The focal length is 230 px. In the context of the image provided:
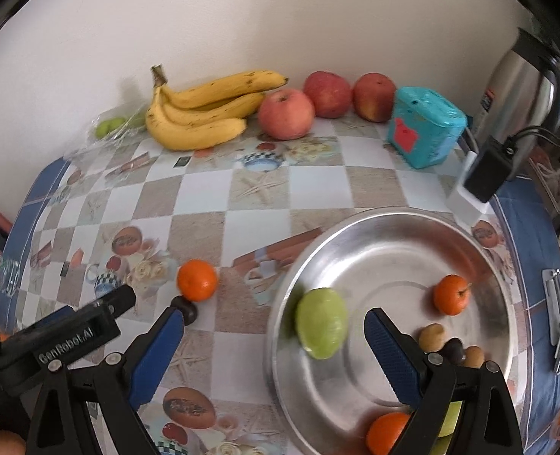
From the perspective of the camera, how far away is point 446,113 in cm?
18.9

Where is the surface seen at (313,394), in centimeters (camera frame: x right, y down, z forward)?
(2.7, 12.9, 14.6)

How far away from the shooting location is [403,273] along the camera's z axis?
19.2 centimetres

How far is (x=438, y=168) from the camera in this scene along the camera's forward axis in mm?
259

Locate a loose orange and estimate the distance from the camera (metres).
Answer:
(196, 280), 0.177 metres

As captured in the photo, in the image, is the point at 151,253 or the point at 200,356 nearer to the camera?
the point at 200,356

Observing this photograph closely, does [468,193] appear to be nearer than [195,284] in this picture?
No

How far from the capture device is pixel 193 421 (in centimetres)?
13.8

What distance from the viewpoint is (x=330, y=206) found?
23.5 centimetres

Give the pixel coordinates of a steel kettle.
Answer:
[520,87]

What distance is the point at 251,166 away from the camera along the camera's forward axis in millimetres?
273

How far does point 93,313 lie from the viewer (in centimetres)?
8.8

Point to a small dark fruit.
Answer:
(186, 310)

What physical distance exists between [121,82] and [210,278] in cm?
43.9

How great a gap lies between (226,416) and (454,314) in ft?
0.702

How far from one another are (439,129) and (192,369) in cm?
34.5

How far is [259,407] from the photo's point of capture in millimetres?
145

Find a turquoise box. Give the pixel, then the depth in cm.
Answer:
(425, 133), 21.1 cm

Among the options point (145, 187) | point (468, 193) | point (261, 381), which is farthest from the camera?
point (145, 187)

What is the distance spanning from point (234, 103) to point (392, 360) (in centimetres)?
34.1

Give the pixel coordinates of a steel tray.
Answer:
(387, 250)

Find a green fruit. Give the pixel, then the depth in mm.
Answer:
[322, 328], 148 mm

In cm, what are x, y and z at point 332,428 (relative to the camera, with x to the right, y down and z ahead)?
(4.3, 15.3, 12.6)
